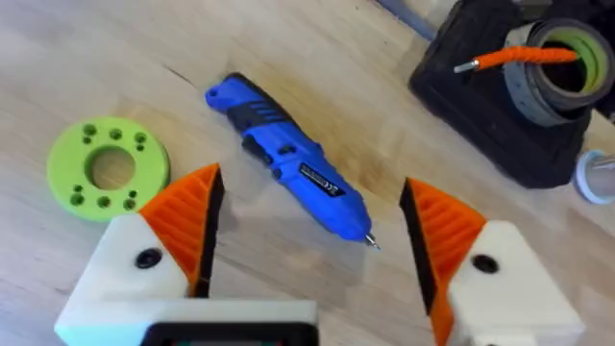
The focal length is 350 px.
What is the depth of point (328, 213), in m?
0.33
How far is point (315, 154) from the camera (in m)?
0.33
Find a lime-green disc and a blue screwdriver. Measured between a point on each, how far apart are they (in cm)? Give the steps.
Lime-green disc: at (107, 167), depth ≈ 30.8 cm
Blue screwdriver: at (287, 157), depth ≈ 32.7 cm
Difference in the image plane ≈ 15.7 cm
Depth difference = 32.7 − 30.8 = 1.9 cm
Distance = √(difference in the image plane² + depth difference²) = √(15.7² + 1.9²) = 15.8 cm
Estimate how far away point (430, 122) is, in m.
0.44
